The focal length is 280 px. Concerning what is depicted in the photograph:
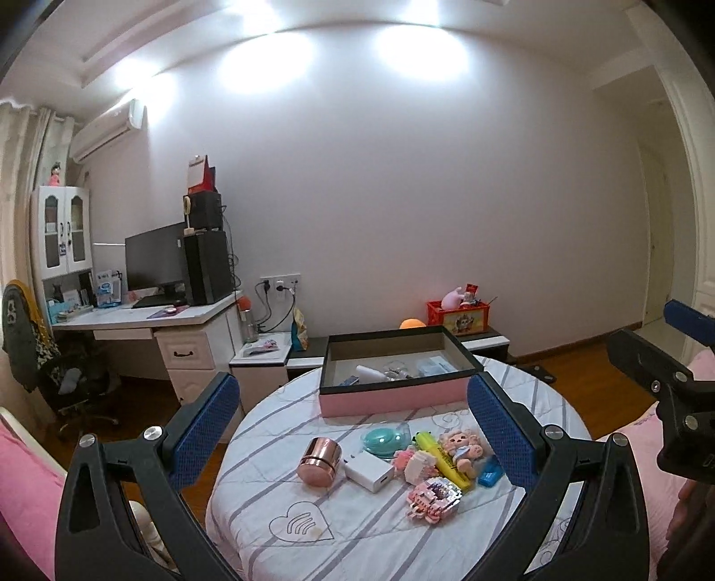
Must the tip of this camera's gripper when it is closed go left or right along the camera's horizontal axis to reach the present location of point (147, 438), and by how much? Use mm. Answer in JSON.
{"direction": "left", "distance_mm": 60}

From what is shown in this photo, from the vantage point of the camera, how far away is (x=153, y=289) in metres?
1.478

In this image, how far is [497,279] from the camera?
1600mm

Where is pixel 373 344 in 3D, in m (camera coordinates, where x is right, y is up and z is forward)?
(0.053, -0.118, 0.630)

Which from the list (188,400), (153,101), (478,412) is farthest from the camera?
(153,101)

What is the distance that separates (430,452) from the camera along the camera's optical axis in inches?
11.05

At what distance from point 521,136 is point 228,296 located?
7.082ft

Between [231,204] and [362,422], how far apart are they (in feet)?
4.863

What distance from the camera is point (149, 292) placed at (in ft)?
4.869

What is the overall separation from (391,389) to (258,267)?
4.331ft

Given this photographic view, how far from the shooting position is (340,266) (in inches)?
61.34

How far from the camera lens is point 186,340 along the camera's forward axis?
106.2cm

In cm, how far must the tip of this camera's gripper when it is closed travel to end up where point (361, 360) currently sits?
49.3

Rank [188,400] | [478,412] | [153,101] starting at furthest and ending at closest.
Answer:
[153,101] > [188,400] > [478,412]

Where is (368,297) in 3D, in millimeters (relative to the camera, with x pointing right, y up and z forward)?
(105, -23, 1597)

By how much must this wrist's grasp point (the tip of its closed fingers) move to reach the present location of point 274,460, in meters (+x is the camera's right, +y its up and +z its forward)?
(-0.104, -0.193, 0.186)

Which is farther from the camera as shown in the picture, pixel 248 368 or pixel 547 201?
pixel 547 201

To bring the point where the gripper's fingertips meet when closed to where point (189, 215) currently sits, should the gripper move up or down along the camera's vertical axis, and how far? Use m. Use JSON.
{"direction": "up", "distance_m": 0.433}

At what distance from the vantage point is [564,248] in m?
1.570

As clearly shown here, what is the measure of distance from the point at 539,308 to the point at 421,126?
147.5cm

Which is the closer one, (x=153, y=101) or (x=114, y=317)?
(x=114, y=317)

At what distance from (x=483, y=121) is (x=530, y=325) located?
4.756ft

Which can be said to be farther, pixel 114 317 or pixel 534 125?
pixel 534 125

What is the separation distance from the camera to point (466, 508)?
210 millimetres

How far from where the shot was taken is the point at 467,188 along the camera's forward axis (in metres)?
1.486

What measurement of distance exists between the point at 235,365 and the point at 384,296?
91.1 centimetres

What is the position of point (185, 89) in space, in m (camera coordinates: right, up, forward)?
(-1.171, 1.456, 1.280)
